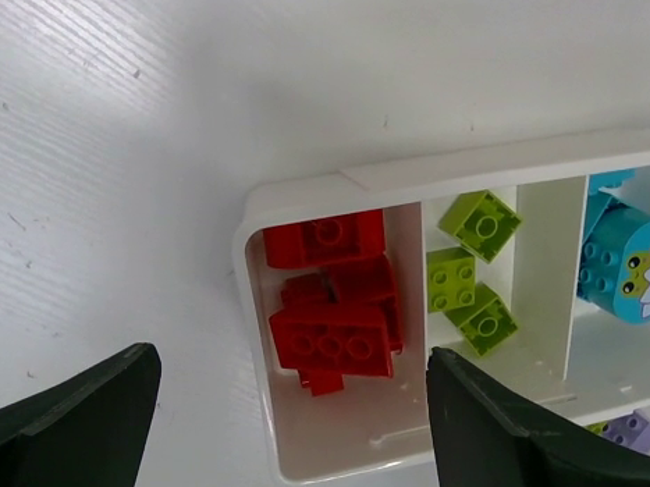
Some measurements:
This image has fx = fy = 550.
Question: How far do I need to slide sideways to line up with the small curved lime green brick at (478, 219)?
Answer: 10.2 centimeters to the right

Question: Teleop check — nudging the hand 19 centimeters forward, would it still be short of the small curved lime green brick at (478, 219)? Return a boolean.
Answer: false

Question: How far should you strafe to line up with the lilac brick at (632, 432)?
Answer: 24.7 centimeters to the right

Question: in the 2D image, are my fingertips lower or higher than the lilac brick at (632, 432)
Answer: higher

